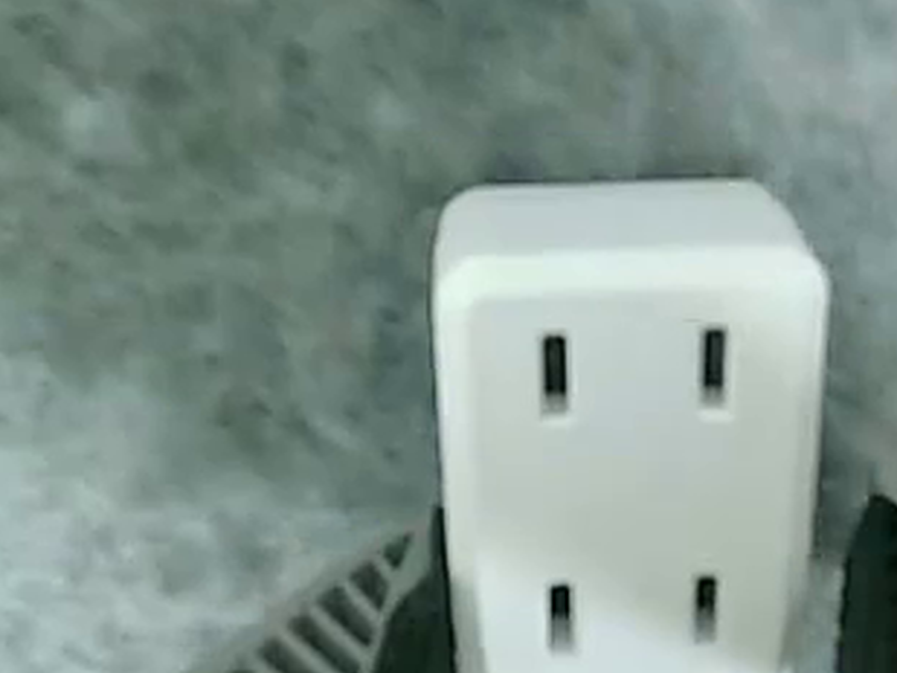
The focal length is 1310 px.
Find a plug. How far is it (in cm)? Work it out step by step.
Pixel: (631, 329)
Opposite edges: (444, 493), (815, 483)
Size in the image = √((815 - 444)² + (493 - 483)²) = 371 px
Real size ≈ 3.0 cm
Distance from the camera = focal length × real size / size in the image = 1310 × 3.0 / 371 = 10.6 cm
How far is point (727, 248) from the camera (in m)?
0.097
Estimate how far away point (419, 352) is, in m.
0.121
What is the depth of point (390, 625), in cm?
10.4
